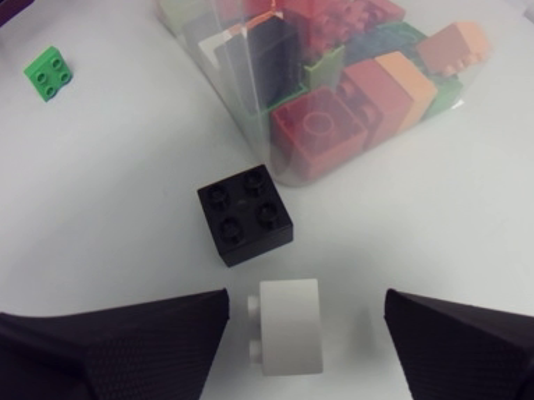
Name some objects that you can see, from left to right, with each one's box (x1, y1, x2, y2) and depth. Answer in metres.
1. black toy brick: [198, 164, 293, 266], 0.123 m
2. black toy brick: [216, 17, 301, 113], 0.081 m
3. white toy brick: [248, 279, 323, 376], 0.097 m
4. red toy brick: [272, 86, 367, 180], 0.111 m
5. green toy brick: [303, 46, 346, 91], 0.082 m
6. red toy brick: [337, 59, 414, 148], 0.117 m
7. green toy brick: [344, 21, 427, 67], 0.085 m
8. orange toy brick: [375, 52, 438, 132], 0.116 m

